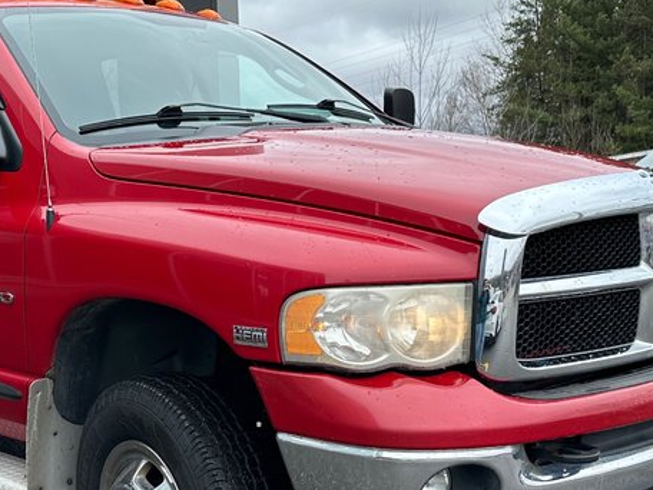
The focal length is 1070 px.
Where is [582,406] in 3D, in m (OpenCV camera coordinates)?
(0.60, 0.38, 2.63)

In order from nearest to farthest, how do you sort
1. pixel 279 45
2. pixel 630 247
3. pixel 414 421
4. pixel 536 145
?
pixel 414 421 < pixel 630 247 < pixel 536 145 < pixel 279 45

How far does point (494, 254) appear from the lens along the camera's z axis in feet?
8.23

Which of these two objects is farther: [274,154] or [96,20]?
[96,20]

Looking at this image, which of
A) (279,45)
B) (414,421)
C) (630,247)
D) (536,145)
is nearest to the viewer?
(414,421)

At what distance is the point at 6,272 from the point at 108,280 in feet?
1.54

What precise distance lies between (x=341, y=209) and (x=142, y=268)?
0.55 m

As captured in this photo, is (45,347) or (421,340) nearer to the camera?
(421,340)

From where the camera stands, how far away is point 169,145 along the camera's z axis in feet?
10.2

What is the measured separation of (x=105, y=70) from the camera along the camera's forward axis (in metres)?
3.52

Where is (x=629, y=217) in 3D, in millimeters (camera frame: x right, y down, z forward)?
(758, -69, 2842)

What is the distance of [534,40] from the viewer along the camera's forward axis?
5149cm

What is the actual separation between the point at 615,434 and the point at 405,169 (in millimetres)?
845

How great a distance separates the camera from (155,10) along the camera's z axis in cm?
416

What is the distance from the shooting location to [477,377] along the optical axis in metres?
2.55

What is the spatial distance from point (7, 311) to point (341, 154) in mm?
1116

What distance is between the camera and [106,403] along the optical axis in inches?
114

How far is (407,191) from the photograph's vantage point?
2.64 m

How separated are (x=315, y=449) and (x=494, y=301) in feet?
1.74

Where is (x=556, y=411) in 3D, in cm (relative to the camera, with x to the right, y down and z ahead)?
(53, 39, 257)

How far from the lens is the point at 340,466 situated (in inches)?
97.5

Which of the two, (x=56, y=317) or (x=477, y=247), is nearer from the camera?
(x=477, y=247)

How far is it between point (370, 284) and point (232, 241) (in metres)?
0.38
